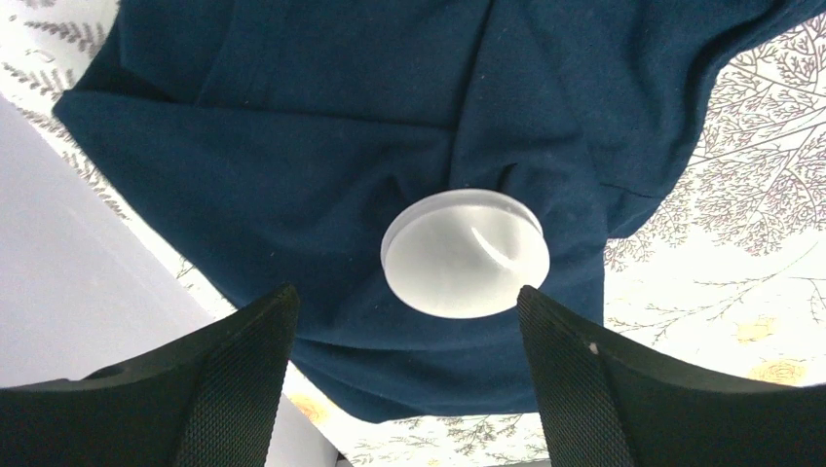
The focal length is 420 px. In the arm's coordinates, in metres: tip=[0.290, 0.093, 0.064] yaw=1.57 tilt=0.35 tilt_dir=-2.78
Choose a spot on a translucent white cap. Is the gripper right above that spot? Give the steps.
Translucent white cap: pixel (463, 243)
Spot straight below the gripper: (413, 271)
Error right in the image ≈ 0.018 m
Error up in the image ≈ 0.014 m
Image right, in the arm's axes = (cos(yaw), sin(yaw)) = (cos(1.57), sin(1.57)) = (0.001, 1.000)
Image up, in the arm's axes = (-sin(yaw), cos(yaw)) = (-1.000, 0.001)
Move = error right · image right + error up · image up = 0.018 · (0.001, 1.000) + 0.014 · (-1.000, 0.001) = (-0.014, 0.018) m
Goal = tip + move = (0.290, 0.093) + (-0.014, 0.018) = (0.276, 0.111) m
Distance to move = √((-0.014)² + 0.018²) = 0.023 m
Lined up (within 0.02 m)? 0.023 ≥ 0.02, so no
